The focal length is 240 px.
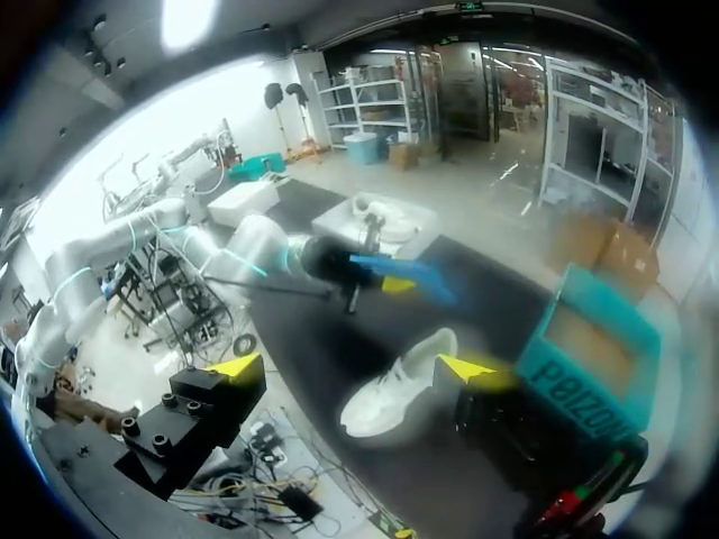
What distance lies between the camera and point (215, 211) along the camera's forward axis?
1.255m

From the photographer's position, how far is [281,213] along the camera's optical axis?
121.7 cm

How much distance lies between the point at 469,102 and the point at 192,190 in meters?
5.536

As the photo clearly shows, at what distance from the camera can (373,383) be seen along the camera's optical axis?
1.537 feet

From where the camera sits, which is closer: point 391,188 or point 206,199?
point 206,199

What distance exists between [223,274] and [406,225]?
613 mm

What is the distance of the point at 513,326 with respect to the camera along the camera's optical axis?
0.506 m

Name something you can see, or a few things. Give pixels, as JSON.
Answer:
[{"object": "teal shoebox", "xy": [584, 359]}]

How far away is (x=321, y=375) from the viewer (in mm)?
532

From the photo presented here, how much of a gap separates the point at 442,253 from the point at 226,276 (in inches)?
25.55

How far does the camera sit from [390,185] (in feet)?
9.870

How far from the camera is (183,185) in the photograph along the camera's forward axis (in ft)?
10.241

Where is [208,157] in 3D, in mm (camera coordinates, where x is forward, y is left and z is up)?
(3189, 2459, 1941)

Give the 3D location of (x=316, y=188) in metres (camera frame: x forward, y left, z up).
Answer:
(1.381, 0.218, 0.507)

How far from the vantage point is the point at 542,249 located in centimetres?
166.4

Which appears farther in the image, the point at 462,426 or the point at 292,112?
the point at 292,112

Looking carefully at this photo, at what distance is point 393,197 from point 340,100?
2.933 meters

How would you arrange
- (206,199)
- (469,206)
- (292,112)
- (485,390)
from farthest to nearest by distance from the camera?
1. (292,112)
2. (469,206)
3. (206,199)
4. (485,390)
